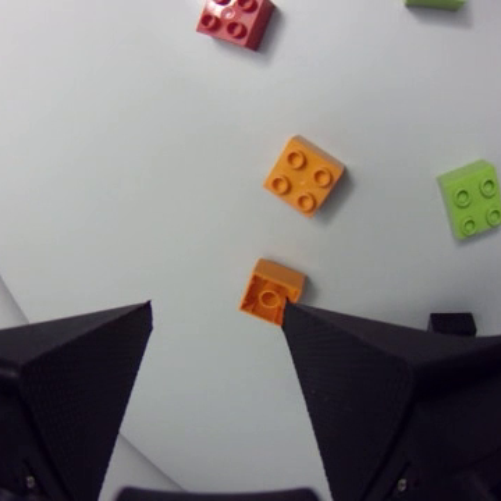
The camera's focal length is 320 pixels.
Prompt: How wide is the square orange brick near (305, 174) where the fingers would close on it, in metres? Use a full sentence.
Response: The estimated width of the square orange brick near (305, 174) is 0.031 metres.

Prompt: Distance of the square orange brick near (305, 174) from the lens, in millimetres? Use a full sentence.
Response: The square orange brick near (305, 174) is at a depth of 154 millimetres.

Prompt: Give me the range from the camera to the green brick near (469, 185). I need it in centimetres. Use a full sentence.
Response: From the lens, the green brick near (469, 185) is about 11.5 centimetres away.

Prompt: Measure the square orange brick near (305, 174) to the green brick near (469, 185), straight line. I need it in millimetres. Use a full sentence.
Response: Measured point to point, the square orange brick near (305, 174) and the green brick near (469, 185) are 87 millimetres apart.

